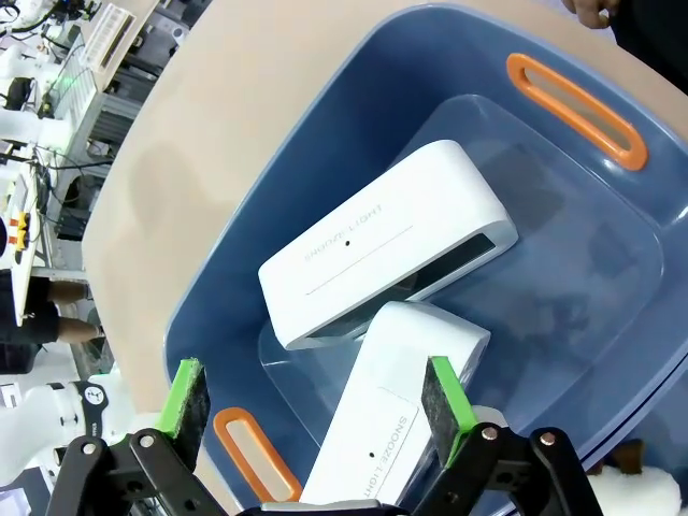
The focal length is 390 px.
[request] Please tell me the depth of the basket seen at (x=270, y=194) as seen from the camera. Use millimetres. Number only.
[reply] 216
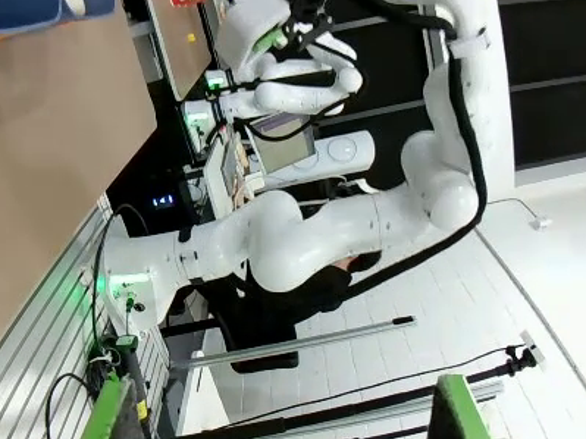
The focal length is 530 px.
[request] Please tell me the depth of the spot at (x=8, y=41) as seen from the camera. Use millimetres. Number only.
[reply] 509
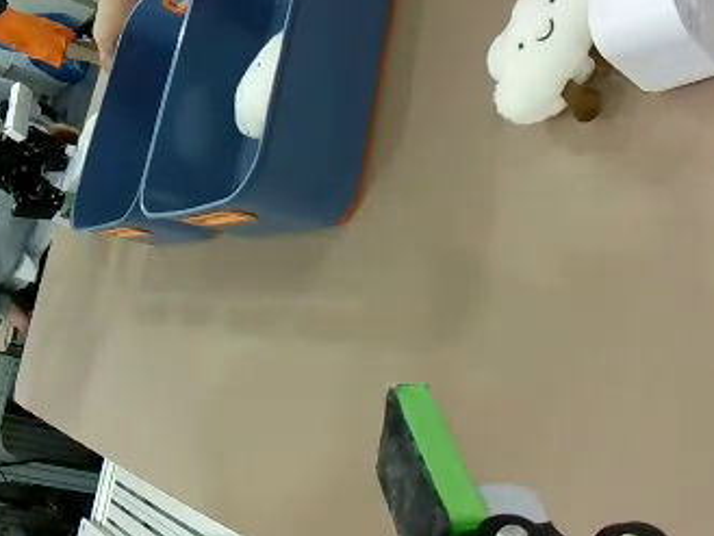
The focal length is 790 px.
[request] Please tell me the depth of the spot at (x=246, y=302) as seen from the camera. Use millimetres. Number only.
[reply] 672
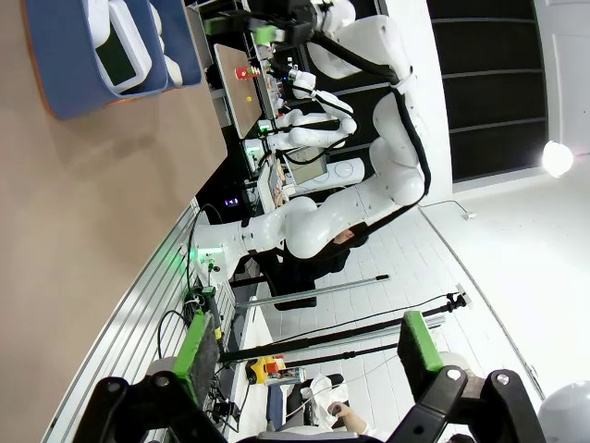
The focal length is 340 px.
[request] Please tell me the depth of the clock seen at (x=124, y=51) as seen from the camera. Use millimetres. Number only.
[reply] 376
